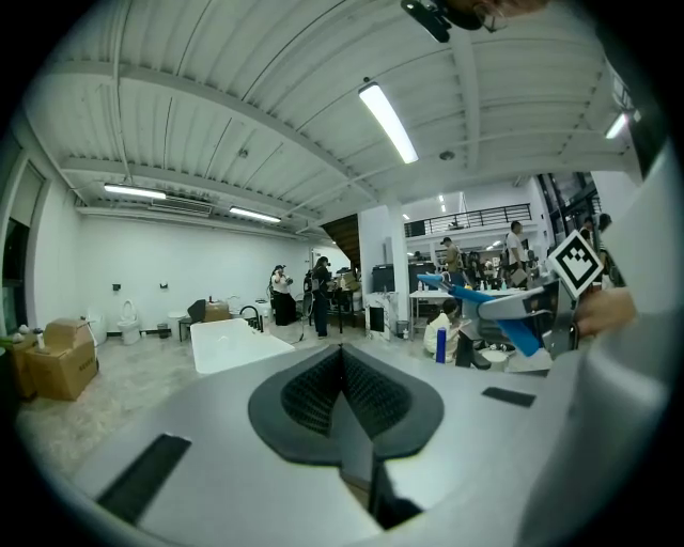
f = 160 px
Work out whether the point at (290,224) or the point at (423,239) is the more distant one.
=> point at (423,239)
how far away is the point at (206,180) from the camera in this shot
Report lengths in meters. No need to be exact. Digits only.
=> 2.0
How far from the camera would you say the point at (412,225) is in meters? No need to be exact. Digits only.
=> 7.6
need distance the point at (281,151) to the point at (228,281)
Report lengths in meters. No need to be exact. Digits only.
=> 3.3
